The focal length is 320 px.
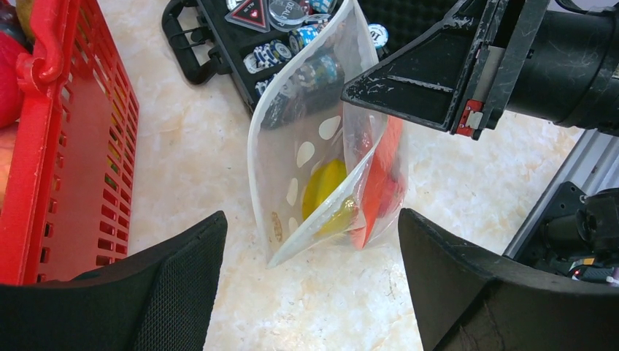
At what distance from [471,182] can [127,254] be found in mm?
486

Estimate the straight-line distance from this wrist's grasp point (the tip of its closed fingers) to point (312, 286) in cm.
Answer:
27.7

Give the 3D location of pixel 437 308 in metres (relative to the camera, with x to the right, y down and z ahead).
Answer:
(0.040, 0.043, 0.102)

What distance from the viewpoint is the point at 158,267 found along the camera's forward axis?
0.082 meters

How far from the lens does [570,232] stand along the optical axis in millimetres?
422

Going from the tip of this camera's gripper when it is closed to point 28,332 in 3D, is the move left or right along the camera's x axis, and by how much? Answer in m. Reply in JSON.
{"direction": "left", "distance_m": 0.044}

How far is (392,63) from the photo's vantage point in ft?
0.687

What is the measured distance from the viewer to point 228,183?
419 millimetres

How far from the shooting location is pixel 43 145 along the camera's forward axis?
0.569ft

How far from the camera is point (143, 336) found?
7.4 cm

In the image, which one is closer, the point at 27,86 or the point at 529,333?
the point at 529,333

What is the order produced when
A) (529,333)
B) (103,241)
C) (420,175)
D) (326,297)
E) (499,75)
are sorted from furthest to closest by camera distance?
(420,175) > (326,297) > (103,241) > (499,75) > (529,333)

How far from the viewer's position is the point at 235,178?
0.423 meters

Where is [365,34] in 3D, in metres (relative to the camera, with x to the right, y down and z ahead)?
(0.038, -0.105, 0.234)

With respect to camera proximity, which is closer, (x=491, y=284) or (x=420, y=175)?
(x=491, y=284)

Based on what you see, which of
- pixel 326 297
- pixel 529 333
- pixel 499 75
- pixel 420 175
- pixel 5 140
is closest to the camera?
pixel 529 333

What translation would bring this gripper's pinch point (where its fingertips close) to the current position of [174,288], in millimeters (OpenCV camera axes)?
(-41, 13, -59)

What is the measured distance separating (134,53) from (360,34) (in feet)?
1.220

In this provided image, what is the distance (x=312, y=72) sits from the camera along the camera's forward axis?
0.245 metres

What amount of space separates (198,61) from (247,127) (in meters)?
0.121

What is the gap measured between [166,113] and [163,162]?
0.072m

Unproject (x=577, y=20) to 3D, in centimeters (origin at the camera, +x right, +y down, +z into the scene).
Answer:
(13.6, -8.0, 16.1)

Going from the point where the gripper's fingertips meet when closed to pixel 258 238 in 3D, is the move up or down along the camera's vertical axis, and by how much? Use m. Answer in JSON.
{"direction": "down", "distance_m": 0.062}

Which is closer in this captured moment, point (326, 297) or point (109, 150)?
point (109, 150)

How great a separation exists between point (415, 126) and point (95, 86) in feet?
1.363

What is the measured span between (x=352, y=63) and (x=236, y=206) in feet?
0.805

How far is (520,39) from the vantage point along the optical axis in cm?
15.5
